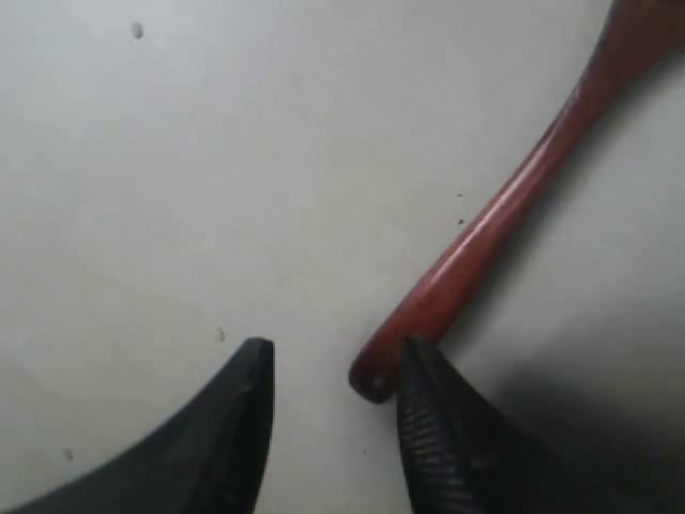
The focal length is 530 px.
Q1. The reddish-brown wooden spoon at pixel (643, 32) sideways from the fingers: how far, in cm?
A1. 7.0 centimeters to the right

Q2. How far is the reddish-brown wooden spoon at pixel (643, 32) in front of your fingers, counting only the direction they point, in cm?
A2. 2.8 centimeters

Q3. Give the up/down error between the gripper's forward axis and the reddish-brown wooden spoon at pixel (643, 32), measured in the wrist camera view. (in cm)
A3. 7.3 centimeters up

